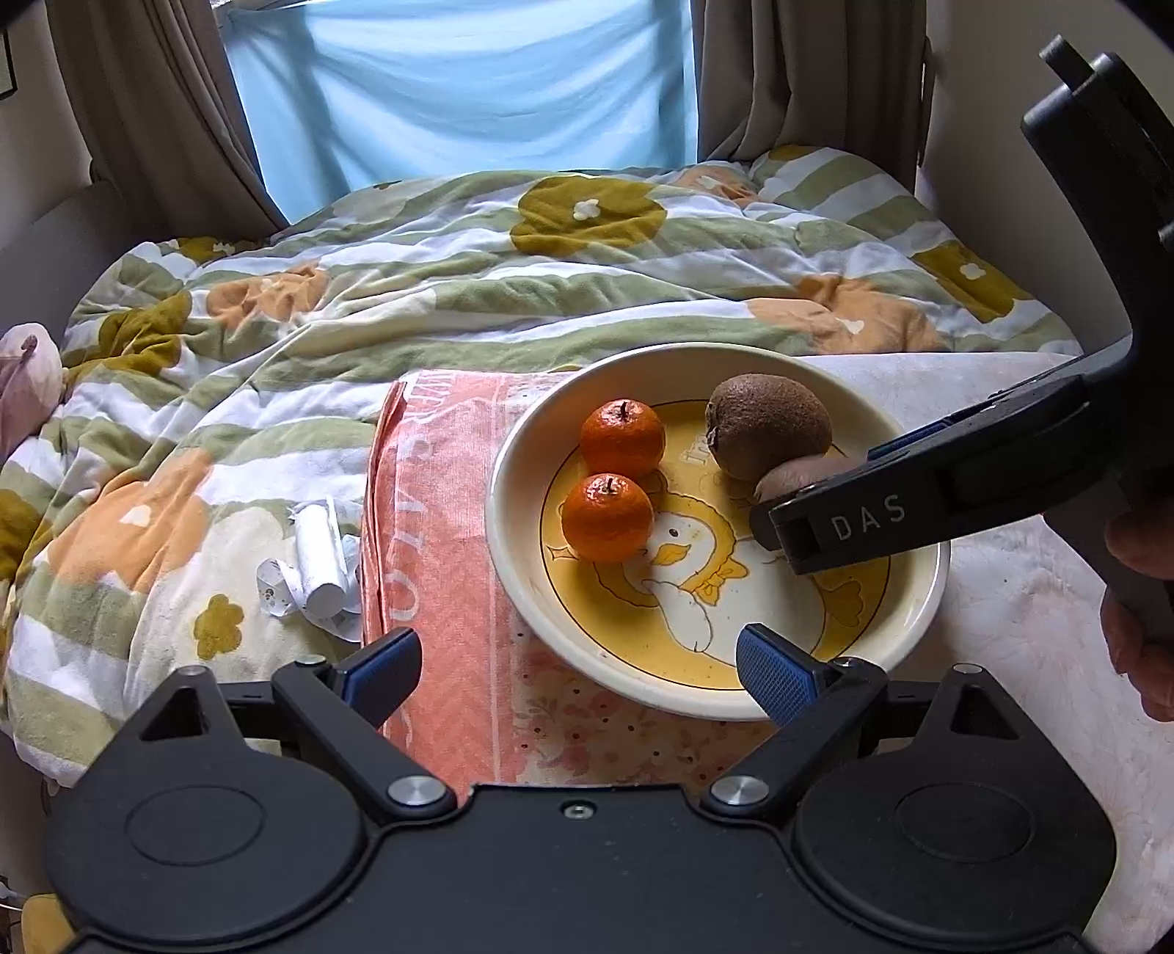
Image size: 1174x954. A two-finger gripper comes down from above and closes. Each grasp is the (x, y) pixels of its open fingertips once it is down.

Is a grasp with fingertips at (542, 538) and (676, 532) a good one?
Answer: Yes

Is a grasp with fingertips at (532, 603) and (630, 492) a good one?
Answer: No

